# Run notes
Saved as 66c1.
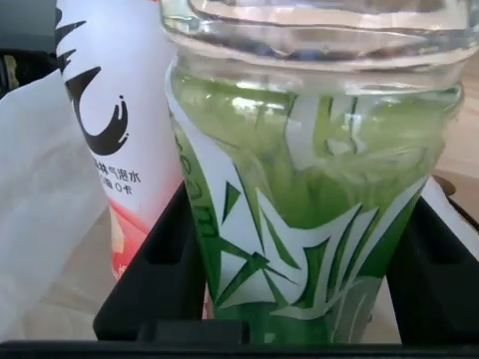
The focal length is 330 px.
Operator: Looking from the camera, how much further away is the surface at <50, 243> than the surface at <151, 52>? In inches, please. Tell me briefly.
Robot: Approximately 3.5 inches.
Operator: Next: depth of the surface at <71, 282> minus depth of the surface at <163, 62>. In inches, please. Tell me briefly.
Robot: The surface at <71, 282> is 3.7 inches farther back.
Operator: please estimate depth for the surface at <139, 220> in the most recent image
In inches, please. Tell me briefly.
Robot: It's about 5.6 inches away.
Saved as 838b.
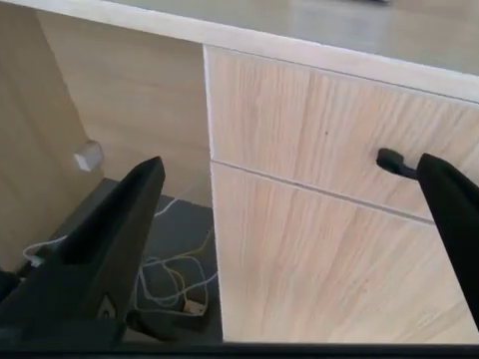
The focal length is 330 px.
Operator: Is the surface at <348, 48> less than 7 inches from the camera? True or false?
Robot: false
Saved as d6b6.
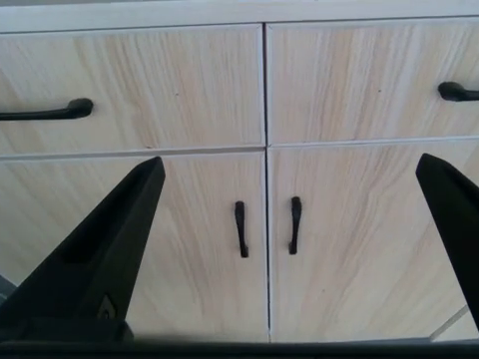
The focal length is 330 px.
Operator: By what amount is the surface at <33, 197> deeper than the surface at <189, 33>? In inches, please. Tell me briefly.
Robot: It's 7.2 inches deeper.
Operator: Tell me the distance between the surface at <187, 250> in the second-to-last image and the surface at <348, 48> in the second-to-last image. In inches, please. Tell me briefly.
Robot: About 40.9 inches.
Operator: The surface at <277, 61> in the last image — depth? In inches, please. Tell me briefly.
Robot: Its depth is about 11.6 inches.
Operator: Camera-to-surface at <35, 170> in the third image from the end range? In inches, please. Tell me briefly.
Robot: I'd say 7.2 inches.
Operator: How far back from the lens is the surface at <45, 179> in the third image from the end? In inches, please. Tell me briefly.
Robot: 7.5 inches.
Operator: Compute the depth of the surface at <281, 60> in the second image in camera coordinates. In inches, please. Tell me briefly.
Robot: It's 9.9 inches away.
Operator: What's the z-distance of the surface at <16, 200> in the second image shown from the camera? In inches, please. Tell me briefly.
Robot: It's about 43.0 inches away.
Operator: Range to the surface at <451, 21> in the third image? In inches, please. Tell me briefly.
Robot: The depth is 10.4 inches.
